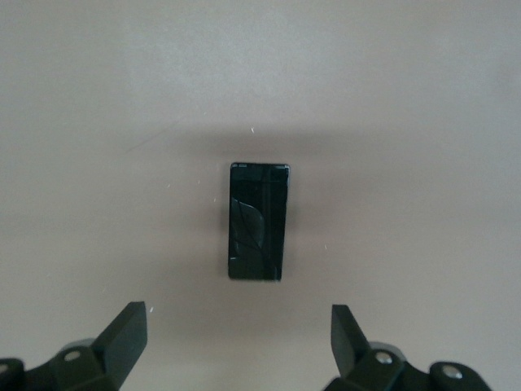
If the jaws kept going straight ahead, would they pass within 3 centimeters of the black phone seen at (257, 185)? No
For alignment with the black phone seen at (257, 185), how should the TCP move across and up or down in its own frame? Right by 0.7 centimeters, up by 4.8 centimeters
